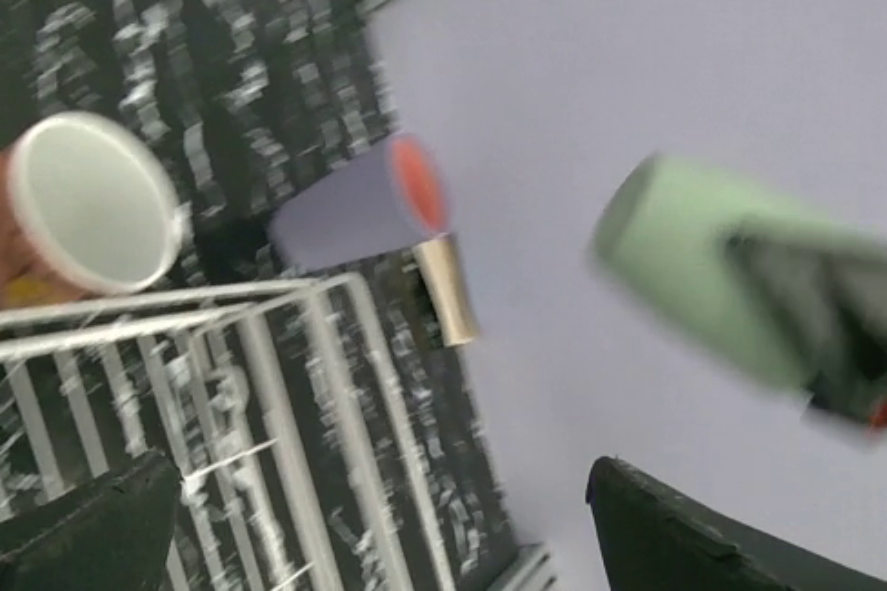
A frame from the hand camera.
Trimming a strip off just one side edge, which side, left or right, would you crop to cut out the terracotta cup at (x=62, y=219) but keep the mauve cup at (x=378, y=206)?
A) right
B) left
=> B
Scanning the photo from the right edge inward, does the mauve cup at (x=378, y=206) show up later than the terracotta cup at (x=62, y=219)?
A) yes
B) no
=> B
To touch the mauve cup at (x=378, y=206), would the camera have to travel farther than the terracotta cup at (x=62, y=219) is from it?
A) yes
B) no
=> A
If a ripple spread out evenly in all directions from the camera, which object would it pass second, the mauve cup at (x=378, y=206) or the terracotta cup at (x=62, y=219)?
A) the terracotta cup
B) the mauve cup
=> B
